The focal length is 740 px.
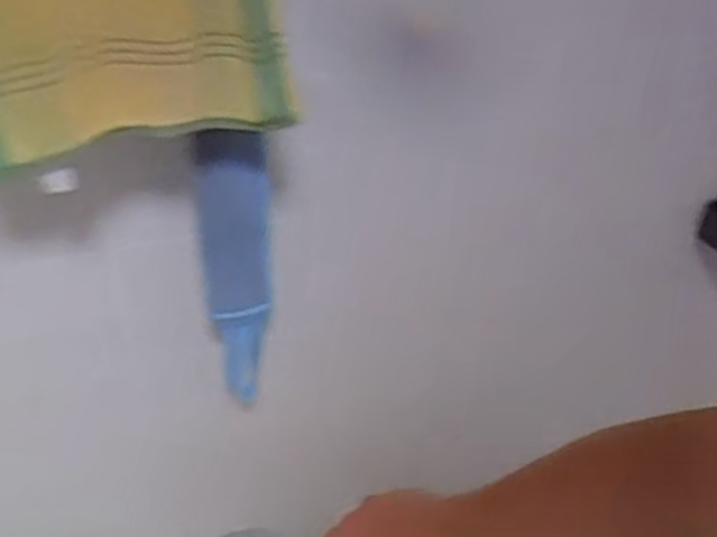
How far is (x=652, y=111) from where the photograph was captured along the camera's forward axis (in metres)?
1.129

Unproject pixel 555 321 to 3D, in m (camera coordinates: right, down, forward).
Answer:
(0.381, 0.102, 1.408)

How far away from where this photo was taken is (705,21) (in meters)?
1.041

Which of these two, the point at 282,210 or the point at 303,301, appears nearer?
the point at 282,210

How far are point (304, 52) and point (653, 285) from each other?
0.944 meters

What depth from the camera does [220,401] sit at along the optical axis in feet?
3.661

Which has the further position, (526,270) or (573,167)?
(526,270)

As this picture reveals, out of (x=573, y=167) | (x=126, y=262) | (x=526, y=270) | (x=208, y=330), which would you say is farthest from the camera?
(x=526, y=270)

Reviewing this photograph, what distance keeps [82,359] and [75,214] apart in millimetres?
220

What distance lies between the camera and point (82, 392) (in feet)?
3.302

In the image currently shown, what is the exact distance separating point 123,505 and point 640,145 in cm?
100.8

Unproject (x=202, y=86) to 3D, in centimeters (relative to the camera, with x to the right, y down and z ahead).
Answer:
(-14.2, -16.6, 68.9)

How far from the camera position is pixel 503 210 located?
1197 millimetres

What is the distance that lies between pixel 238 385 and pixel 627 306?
779 mm

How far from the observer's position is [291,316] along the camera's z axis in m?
1.129

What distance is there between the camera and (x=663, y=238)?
1351 mm

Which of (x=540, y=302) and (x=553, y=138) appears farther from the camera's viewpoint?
(x=540, y=302)

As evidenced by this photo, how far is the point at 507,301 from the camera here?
4.512 feet

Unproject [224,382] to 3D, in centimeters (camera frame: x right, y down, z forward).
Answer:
(-19.3, 16.6, 109.8)

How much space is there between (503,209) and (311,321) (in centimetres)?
35.8

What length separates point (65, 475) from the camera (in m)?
1.112

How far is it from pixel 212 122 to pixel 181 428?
56.0cm

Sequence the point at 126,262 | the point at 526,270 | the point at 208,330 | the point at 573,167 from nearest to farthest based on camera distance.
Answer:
the point at 126,262 → the point at 208,330 → the point at 573,167 → the point at 526,270
